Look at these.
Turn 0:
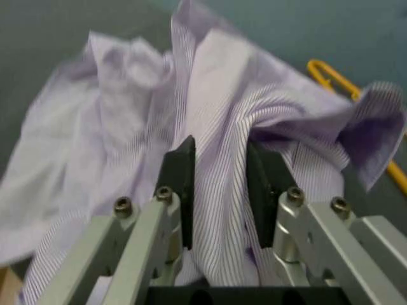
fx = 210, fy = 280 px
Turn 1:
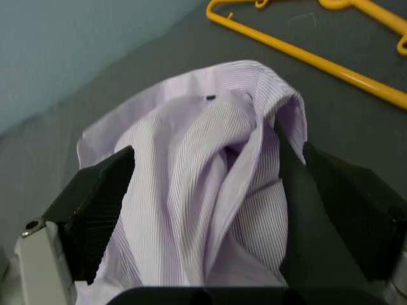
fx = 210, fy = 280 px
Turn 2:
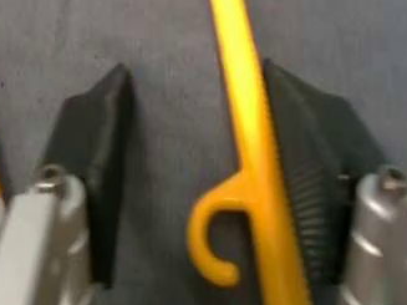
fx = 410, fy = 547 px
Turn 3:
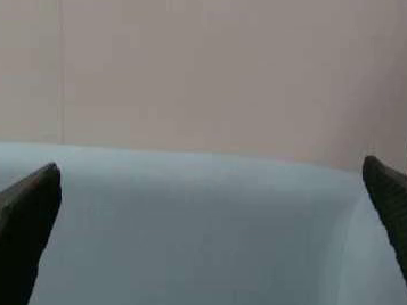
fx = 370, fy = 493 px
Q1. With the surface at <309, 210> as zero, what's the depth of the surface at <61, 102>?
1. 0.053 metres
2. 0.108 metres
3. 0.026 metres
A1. 2. 0.108 metres

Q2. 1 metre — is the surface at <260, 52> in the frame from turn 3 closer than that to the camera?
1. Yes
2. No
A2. 1. Yes

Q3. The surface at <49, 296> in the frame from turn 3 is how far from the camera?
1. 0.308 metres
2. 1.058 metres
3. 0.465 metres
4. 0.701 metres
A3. 4. 0.701 metres

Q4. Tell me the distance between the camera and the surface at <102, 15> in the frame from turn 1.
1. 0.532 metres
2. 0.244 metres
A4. 1. 0.532 metres

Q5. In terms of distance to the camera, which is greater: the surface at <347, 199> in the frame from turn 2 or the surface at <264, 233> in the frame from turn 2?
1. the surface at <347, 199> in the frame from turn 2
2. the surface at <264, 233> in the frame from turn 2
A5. 2. the surface at <264, 233> in the frame from turn 2

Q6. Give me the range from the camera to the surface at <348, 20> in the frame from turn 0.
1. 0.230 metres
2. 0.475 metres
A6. 2. 0.475 metres

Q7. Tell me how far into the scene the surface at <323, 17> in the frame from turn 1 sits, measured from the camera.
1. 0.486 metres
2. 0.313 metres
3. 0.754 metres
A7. 2. 0.313 metres

